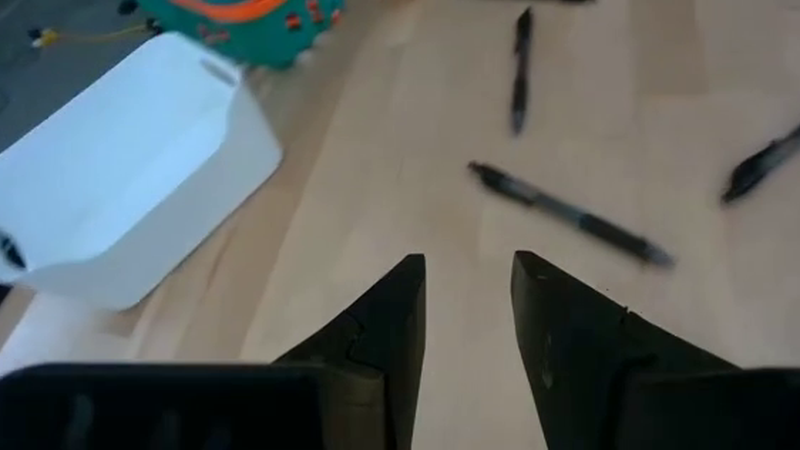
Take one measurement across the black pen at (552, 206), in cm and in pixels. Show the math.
Real span ≈ 14.0 cm
Edges: (469, 167), (673, 264)
Span in the image = √((673 - 469)² + (264 - 167)²) = 226 px
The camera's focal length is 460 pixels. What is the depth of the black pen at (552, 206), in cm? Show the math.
Distance from the camera = focal length × real span / span in the image = 460 × 14.0 / 226 = 28.5 cm
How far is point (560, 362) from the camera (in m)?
0.073
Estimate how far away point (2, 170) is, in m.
0.344
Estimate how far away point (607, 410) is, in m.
0.060
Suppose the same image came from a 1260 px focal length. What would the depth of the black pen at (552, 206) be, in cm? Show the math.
Distance from the camera = focal length × real span / span in the image = 1260 × 14.0 / 226 = 78.1 cm
